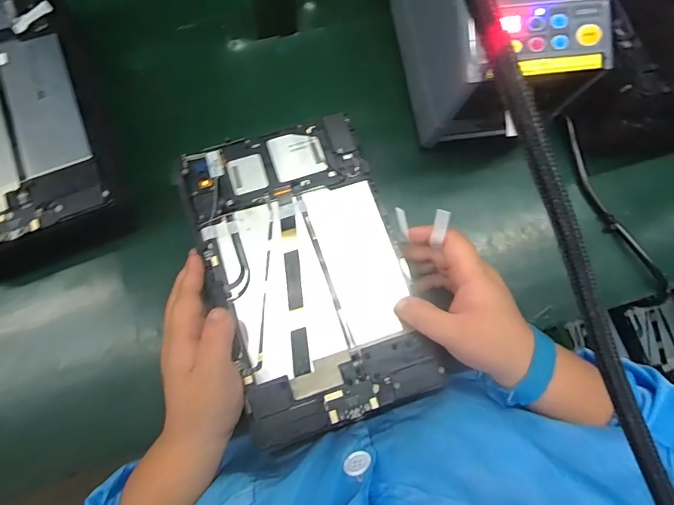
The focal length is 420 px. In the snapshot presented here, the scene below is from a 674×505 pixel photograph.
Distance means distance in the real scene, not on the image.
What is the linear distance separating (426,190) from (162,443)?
11.78 inches

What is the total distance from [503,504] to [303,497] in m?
0.115

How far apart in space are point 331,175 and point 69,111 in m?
0.222

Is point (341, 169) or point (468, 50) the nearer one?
point (468, 50)

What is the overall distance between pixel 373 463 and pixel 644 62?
38.0cm

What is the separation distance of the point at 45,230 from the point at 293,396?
0.734 ft

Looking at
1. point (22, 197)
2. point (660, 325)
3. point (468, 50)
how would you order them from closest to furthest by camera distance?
1. point (468, 50)
2. point (22, 197)
3. point (660, 325)

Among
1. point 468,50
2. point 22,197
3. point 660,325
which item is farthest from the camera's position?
point 660,325

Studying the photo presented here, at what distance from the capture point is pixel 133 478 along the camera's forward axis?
11.54 inches

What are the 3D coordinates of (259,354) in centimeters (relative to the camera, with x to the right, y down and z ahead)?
(-5.8, 7.6, 31.1)

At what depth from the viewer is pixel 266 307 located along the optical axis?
0.320 metres

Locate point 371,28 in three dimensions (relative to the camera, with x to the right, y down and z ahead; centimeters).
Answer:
(3.5, -22.9, 42.8)

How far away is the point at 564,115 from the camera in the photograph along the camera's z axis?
0.404m

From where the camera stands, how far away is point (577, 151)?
401 millimetres

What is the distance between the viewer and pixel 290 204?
341 millimetres

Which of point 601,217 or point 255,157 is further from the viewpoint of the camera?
point 601,217

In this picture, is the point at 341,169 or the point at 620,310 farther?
the point at 620,310

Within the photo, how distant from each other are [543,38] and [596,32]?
0.039 metres

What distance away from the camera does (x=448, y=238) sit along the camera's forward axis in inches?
12.12

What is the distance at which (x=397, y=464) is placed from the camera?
270 mm

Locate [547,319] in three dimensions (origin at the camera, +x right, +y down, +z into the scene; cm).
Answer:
(18.6, 5.9, 37.1)

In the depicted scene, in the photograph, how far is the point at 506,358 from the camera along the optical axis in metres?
0.293

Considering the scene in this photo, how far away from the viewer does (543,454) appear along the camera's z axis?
0.834 ft
